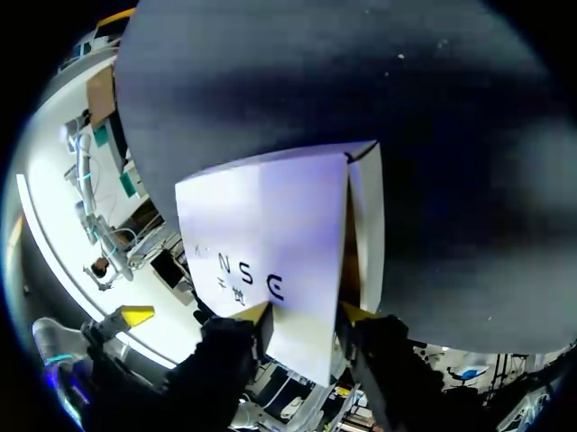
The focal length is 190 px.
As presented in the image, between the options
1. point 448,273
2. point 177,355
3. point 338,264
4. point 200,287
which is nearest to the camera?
point 338,264

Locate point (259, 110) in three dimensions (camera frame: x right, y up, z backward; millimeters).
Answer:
(-29, 83, -109)

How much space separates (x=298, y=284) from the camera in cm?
9.4

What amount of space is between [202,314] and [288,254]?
114.42 inches

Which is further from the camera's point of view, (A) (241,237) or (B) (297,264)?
(A) (241,237)

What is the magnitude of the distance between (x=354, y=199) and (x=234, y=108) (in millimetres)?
118

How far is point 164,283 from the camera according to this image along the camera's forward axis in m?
2.594

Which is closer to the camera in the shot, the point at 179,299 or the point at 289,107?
the point at 289,107

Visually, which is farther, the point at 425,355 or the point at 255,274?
the point at 425,355

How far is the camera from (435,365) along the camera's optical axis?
1.521 meters

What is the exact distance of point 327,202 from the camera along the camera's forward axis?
0.242 feet

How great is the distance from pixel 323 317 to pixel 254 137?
12.9cm

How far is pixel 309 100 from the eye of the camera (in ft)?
0.291

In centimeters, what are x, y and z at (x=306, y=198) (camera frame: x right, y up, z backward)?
(0.2, 1.4, -7.9)

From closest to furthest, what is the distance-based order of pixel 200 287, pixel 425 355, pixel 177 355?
pixel 200 287
pixel 425 355
pixel 177 355

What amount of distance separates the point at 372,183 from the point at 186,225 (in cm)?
17.8

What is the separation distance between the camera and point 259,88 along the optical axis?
0.317 ft

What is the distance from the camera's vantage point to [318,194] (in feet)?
0.245

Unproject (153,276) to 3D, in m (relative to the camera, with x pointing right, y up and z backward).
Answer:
(-2.510, -0.778, -2.415)

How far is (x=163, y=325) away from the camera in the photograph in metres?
2.418

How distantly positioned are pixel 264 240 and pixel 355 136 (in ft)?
0.248

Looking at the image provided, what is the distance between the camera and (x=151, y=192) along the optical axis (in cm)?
45.3

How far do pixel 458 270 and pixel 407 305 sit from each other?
0.068 m
